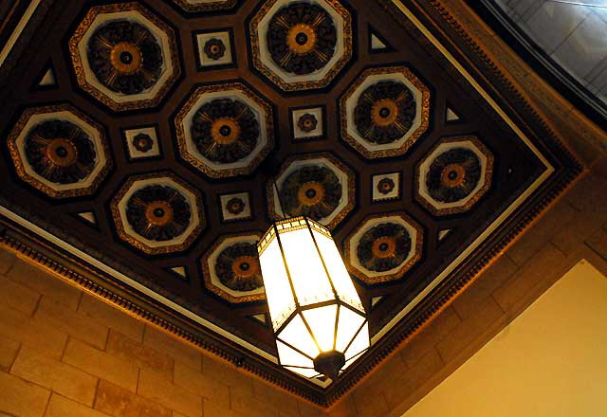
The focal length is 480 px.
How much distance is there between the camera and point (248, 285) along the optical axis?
466 cm

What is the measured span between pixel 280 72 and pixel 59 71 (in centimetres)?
167

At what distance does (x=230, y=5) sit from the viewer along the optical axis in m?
3.60

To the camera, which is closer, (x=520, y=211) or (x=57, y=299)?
(x=57, y=299)

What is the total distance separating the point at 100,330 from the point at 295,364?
1880 millimetres

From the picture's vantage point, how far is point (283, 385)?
4.80 meters

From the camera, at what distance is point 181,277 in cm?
449

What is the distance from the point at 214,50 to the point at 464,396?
3.50m

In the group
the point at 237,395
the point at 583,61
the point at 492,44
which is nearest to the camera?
the point at 583,61

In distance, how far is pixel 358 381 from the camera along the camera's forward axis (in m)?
4.89

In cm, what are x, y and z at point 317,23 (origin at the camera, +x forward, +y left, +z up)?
(375, -11, 146)

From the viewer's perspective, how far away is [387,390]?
15.1 ft

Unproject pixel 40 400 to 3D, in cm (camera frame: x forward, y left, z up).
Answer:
(295, 162, -118)

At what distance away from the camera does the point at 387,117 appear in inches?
166

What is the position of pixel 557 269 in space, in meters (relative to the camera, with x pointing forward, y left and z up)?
(3.92, -2.08, -0.50)

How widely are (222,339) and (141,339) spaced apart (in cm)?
83

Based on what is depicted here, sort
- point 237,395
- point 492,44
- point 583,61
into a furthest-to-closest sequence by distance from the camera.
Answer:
point 237,395 → point 492,44 → point 583,61

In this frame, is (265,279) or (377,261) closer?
(265,279)

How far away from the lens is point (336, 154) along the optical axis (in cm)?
434

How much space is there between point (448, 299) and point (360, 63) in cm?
233

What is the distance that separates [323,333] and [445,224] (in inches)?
101

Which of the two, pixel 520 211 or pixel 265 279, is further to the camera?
pixel 520 211

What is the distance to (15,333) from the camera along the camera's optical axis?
10.3 ft
